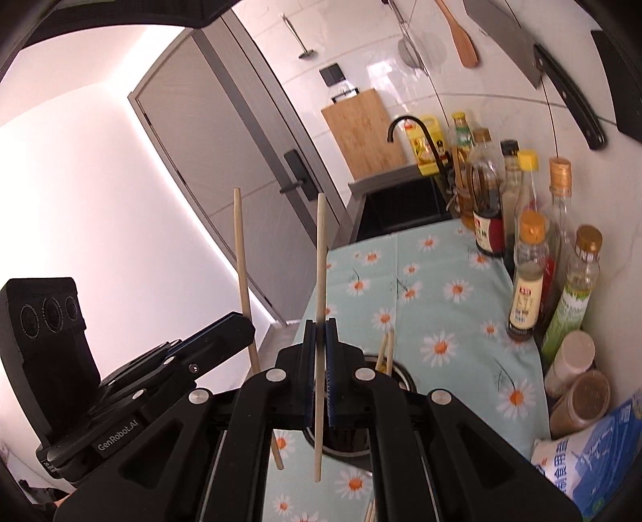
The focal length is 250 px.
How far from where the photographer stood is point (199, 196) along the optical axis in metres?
1.390

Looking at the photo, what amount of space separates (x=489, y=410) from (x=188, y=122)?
5.355ft

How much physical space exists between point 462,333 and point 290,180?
42.73 inches

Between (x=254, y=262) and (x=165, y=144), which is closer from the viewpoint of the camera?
(x=165, y=144)

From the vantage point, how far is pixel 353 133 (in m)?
0.935

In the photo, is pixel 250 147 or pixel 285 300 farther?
pixel 285 300

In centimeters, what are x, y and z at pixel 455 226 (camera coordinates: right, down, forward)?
(35.9, -10.5, 57.1)

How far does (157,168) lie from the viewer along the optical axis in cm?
126.7

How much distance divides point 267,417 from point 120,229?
150.1 cm

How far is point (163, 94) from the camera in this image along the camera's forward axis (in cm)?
96.4

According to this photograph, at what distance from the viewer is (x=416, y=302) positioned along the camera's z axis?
17.73 inches

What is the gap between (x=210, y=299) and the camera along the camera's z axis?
1546mm

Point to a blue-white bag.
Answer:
[594, 449]

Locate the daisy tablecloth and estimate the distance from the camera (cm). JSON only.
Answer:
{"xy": [441, 289], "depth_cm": 44.3}

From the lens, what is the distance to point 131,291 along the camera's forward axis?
107.7cm

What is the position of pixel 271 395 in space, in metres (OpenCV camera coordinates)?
(-0.015, 0.041, 0.071)

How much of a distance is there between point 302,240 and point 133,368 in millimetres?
1325

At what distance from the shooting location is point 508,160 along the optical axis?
0.269m

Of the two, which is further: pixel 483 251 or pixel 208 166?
pixel 208 166
